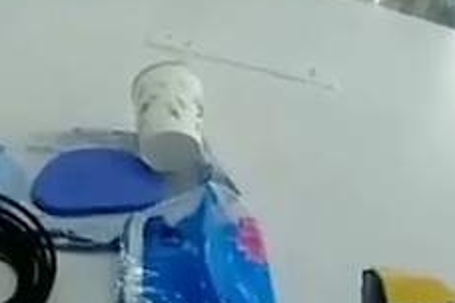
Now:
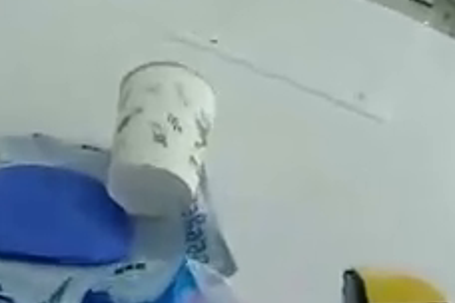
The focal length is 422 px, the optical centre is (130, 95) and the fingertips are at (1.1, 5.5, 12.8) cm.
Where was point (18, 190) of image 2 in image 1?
[76, 167]
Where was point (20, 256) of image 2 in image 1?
[90, 210]
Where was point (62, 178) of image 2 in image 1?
[105, 154]
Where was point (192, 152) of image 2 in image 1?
[195, 121]
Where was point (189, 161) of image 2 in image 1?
[195, 126]
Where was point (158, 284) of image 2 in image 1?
[192, 204]
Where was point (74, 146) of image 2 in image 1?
[106, 133]
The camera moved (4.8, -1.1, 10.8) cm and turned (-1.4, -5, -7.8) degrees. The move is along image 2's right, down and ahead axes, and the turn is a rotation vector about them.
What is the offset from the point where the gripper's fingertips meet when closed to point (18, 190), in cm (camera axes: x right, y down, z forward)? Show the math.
Match in image 1: (76, 167)
Lens distortion: small
Corrected for the turn = (76, 167) rotated by (1.4, 5, 7.8) degrees = (105, 151)
Parallax in x = 105 − 18 = 87 px
Pixels from centre = 105 − 130 = -25 px
Depth = (focal length × move right − pixels from centre × move ahead) ÷ parallax = (422 × 4.8 − (-25) × 10.8) ÷ 87 = (2025.6 − (-270)) ÷ 87 = 2295.6 ÷ 87 = 26.4 cm
Right of the camera ≈ -7.3 cm
Down from the camera ≈ 6.2 cm
Offset = (right, down, depth) − fingertips = (-7.3, 6.2, 26.4) − (1.1, 5.5, 12.8) = (-8.4, 0.7, 13.6) cm
Between the fingers? no
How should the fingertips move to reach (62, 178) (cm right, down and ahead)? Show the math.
Match in image 1: (105, 154)
Lens distortion: small
Corrected for the turn = (105, 154) rotated by (1.4, 5, 7.8) degrees = (135, 142)
Parallax in x = 135 − 62 = 73 px
Pixels from centre = 135 − 130 = 5 px
Depth = (focal length × move right − pixels from centre × move ahead) ÷ parallax = (422 × 4.8 − 5 × 10.8) ÷ 73 = (2025.6 − 54) ÷ 73 = 1971.6 ÷ 73 = 27.0 cm
Right of the camera ≈ -4.4 cm
Down from the camera ≈ 5.5 cm
Offset = (right, down, depth) − fingertips = (-4.4, 5.5, 27.0) − (1.1, 5.5, 12.8) = (-5.5, 0.0, 14.2) cm
Between the fingers? no
